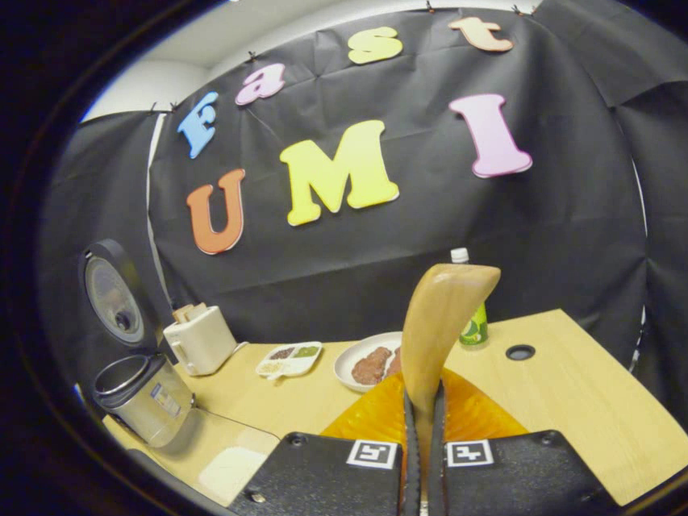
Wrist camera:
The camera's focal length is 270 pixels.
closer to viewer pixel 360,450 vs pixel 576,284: pixel 360,450
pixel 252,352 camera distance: 690 mm
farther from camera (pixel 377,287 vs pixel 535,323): pixel 377,287
